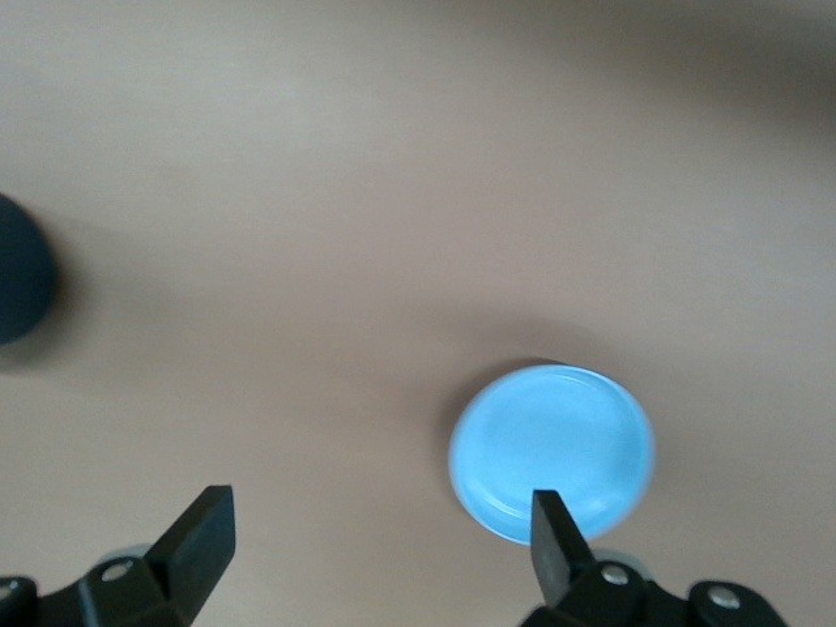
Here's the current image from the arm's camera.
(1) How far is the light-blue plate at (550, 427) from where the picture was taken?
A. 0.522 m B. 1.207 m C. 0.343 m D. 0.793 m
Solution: A
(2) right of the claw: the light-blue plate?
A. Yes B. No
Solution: A
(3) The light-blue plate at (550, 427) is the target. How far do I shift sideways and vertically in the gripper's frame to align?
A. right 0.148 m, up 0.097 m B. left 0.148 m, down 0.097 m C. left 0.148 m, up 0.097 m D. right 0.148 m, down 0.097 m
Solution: D
